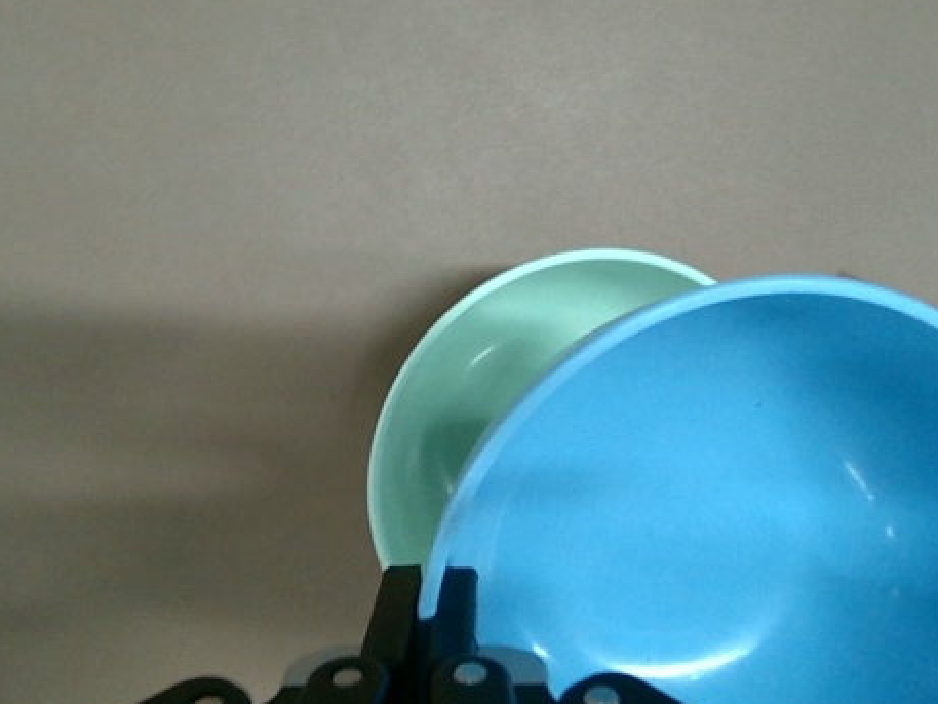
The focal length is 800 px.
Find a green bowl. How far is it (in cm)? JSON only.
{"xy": [512, 325], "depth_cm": 25.6}
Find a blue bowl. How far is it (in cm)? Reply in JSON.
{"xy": [787, 503], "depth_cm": 17.7}
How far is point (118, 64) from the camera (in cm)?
24.3
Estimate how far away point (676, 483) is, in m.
0.176
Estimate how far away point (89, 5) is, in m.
0.239
